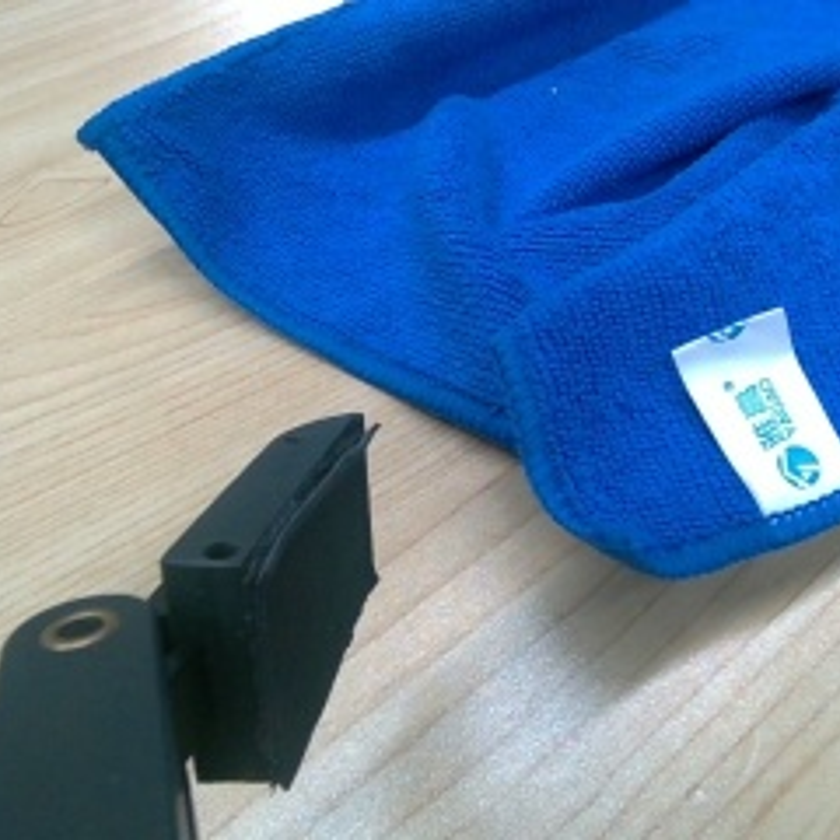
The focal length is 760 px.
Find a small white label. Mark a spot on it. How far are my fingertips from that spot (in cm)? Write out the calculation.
Where the fingertips would meet: pixel (601, 470), depth ~ 11.4 cm
Small white label: pixel (743, 376), depth ~ 15.2 cm
Forward = object depth - fingertip depth = 15.2 - 11.4 = 3.8 cm
Right of the fingertips ~ 3.2 cm
Down from the fingertips ~ -1.6 cm
Straight-line distance = sqrt(forward**2 + right**2 + down**2) = sqrt(3.8**2 + 3.2**2 + (-1.6)**2) = 5.2 cm
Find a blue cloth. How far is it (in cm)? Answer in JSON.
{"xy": [495, 187], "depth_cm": 20.2}
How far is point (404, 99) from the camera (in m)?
0.215
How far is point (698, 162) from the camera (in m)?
0.194
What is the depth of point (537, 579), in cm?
14.5
